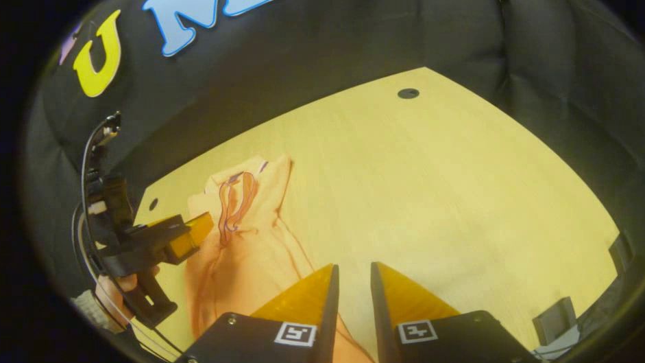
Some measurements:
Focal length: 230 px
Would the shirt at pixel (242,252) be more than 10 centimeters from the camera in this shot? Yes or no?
yes

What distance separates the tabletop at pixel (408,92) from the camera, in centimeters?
about 47.6 centimeters

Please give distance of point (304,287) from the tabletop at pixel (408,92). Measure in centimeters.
about 53.1 centimeters

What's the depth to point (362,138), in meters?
about 0.421 meters

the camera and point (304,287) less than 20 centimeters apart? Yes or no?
yes

